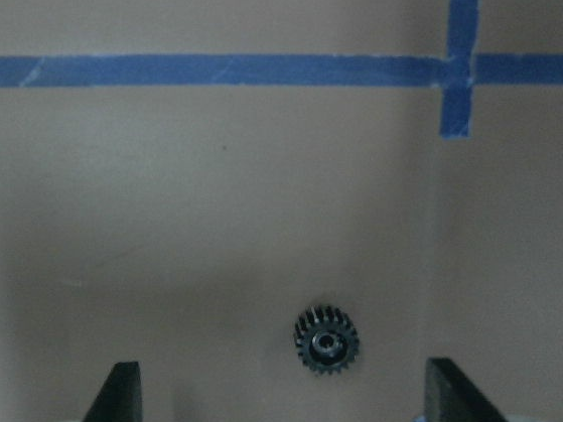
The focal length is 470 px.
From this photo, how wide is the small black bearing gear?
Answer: 2.1 centimeters
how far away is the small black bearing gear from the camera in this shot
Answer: 16.4 centimeters
